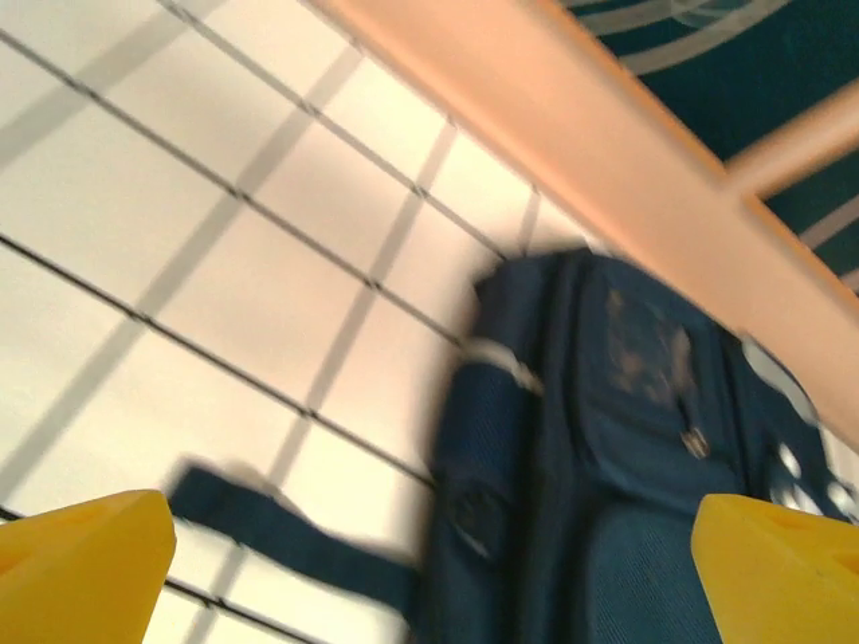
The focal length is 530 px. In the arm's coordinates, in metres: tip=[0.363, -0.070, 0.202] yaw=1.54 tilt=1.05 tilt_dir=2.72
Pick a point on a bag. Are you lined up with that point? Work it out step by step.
Bag: pixel (604, 408)
Spot straight below the gripper: (193, 562)
Offset right in the image ≈ 0.195 m
Offset up in the image ≈ 0.086 m
Image right, in the arm's axes = (cos(yaw), sin(yaw)) = (cos(1.54), sin(1.54)) = (0.031, 1.000)
Image up, in the arm's axes = (-sin(yaw), cos(yaw)) = (-1.000, 0.031)
Move = offset right × image right + offset up × image up = 0.195 × (0.031, 1.000) + 0.086 × (-1.000, 0.031) = (-0.080, 0.198) m
New position = tip + move = (0.363, -0.070) + (-0.080, 0.198) = (0.283, 0.128) m
Length of the move = √((-0.080)² + 0.198²) = 0.214 m
Lined up (within 0.02 m)? 0.214 ≥ 0.02, so no
